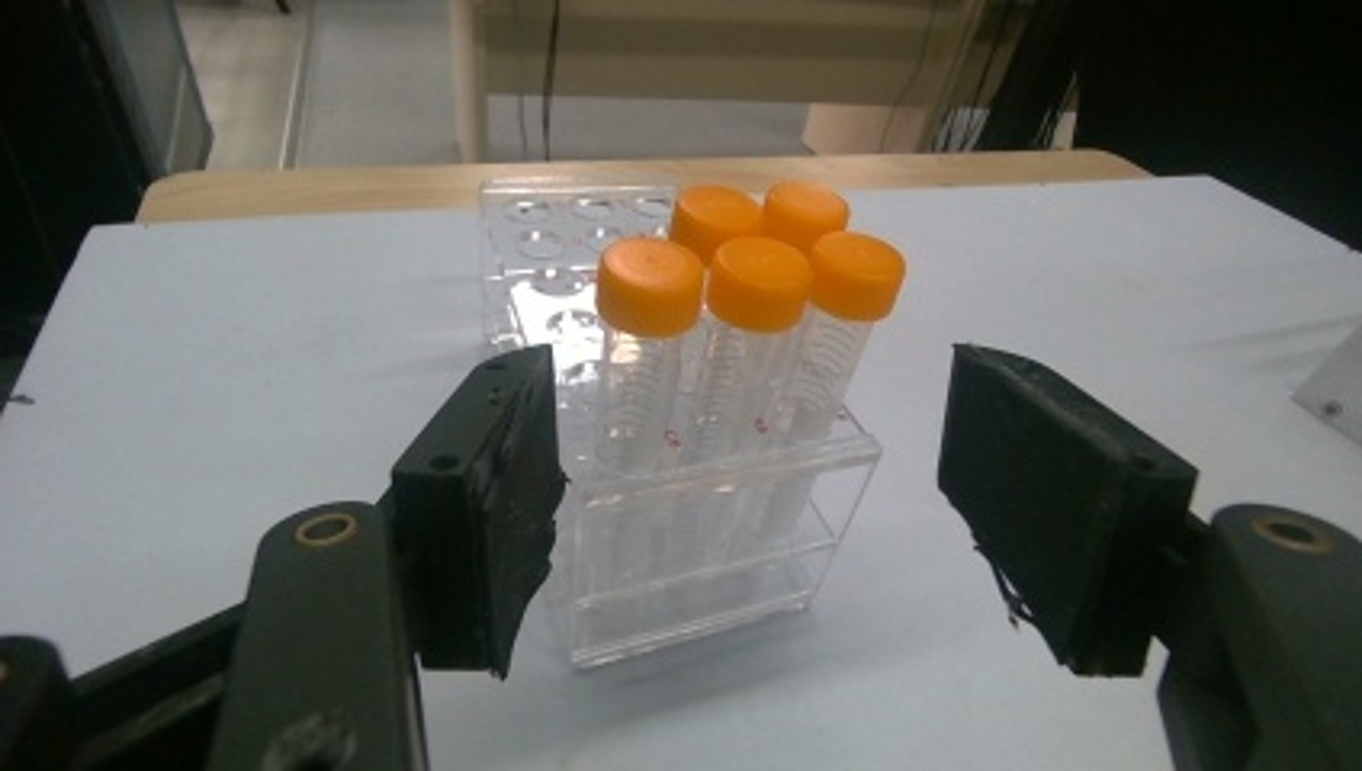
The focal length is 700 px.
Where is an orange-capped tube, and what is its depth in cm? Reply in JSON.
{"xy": [717, 216], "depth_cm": 15.6}
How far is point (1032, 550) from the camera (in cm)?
8.3
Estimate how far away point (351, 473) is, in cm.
23.8
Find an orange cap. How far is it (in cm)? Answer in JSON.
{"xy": [650, 277], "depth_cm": 13.3}
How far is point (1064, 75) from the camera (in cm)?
141.1
